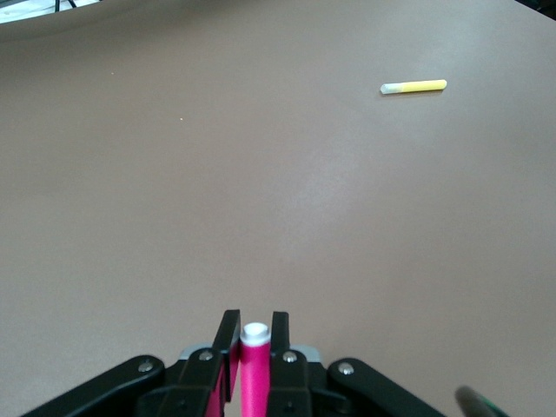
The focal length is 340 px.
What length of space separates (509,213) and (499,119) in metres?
0.210

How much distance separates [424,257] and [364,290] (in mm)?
91

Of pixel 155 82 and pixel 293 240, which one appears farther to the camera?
pixel 155 82

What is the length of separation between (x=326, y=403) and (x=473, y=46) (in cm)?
82.7

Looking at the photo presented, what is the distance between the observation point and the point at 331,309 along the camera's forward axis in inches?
13.21

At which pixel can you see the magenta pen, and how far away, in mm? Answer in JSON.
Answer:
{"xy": [254, 368], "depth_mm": 139}

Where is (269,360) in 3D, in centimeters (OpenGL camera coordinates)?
(-0.4, -5.6, -12.5)

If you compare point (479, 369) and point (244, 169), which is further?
point (244, 169)

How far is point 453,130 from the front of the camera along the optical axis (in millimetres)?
533

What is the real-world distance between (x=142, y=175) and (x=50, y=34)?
31.6 centimetres

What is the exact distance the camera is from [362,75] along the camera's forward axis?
58.1 centimetres

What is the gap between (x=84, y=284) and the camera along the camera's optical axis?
31.1 centimetres

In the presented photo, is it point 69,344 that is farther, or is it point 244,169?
point 244,169

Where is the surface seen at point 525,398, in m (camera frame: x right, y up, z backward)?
(0.232, -0.179, -0.316)

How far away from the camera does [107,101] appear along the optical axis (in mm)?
448

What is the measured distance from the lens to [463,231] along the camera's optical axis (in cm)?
41.9

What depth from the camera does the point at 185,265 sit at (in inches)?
13.28

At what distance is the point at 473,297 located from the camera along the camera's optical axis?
1.211ft
